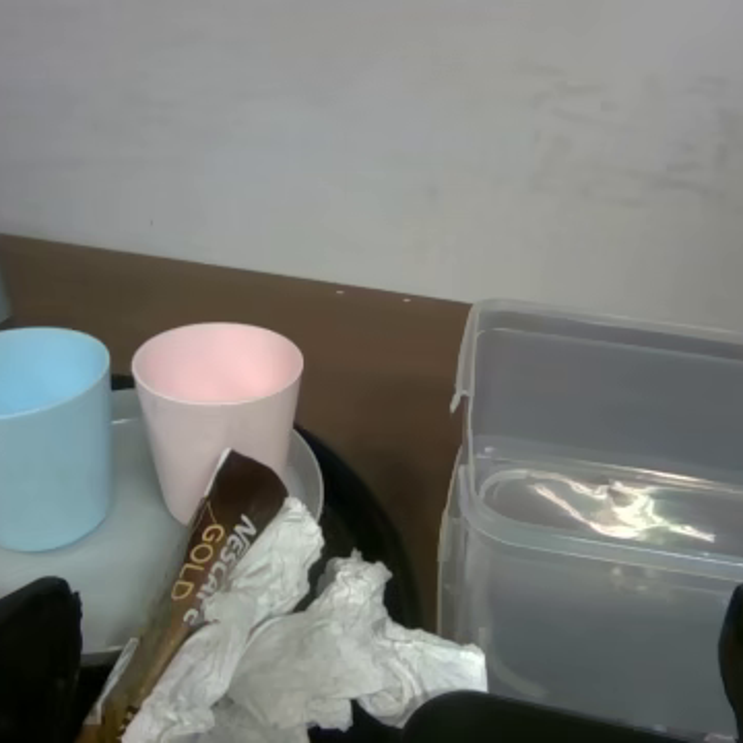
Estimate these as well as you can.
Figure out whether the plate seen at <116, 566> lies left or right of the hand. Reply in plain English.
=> My answer: left.
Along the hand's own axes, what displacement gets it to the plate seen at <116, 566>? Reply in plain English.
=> Go 5.1 inches left, 5.5 inches down and 6.7 inches forward.
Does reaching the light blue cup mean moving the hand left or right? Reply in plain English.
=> My answer: left.
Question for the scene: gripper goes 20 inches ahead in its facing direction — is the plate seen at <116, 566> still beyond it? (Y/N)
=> N
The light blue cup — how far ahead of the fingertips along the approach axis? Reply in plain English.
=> 8.1 inches from the fingertips.
